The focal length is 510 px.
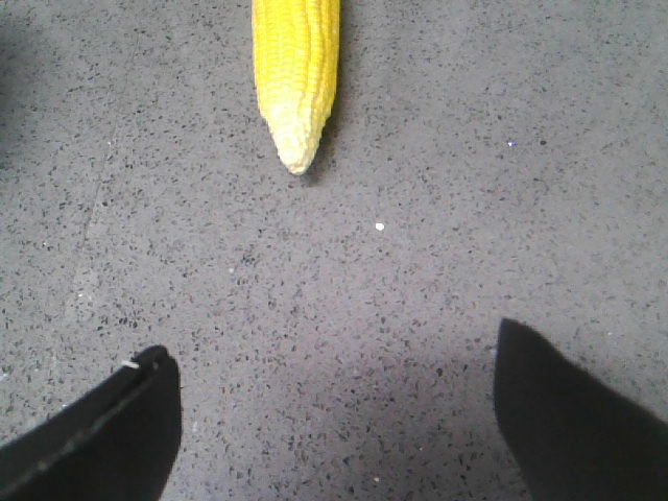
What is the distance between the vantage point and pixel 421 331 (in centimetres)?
23.8

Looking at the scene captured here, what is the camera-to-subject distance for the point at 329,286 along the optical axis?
24.9cm

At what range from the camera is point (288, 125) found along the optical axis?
0.251m

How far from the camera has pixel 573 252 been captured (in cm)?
25.3

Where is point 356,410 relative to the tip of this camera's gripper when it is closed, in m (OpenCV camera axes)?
(0.008, 0.043, 0.107)

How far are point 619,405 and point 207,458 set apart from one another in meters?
0.178

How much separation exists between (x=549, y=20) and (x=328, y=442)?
0.280 meters

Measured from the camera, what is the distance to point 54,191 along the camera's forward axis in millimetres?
275

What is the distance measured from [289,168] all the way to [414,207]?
6.8cm

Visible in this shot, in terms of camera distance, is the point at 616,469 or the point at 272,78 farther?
the point at 272,78

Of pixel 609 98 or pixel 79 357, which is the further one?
pixel 609 98

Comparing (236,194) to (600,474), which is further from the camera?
(236,194)

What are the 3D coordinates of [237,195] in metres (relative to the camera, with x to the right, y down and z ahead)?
(-0.049, -0.023, 0.272)

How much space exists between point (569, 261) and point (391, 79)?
142 mm

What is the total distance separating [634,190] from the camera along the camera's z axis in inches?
10.50

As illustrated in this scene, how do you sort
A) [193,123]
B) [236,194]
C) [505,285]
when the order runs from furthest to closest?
[193,123] > [236,194] > [505,285]

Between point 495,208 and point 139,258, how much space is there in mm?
182

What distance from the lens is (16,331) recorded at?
0.242m

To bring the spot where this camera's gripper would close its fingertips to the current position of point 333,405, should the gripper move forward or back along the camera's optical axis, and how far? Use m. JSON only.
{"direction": "forward", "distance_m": 0.108}

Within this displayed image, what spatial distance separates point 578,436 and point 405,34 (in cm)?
28.4

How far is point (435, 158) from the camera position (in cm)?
27.9

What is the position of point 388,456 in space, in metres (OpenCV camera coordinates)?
(0.024, 0.091, 0.215)

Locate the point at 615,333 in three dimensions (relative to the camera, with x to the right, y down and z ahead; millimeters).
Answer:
(129, 43, 235)

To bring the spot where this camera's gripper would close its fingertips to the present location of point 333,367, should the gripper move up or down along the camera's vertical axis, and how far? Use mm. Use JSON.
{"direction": "down", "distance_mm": 26}

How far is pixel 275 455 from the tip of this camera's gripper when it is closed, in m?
0.119

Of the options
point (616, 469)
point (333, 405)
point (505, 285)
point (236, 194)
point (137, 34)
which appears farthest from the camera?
point (137, 34)

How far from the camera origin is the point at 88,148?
28.7 centimetres
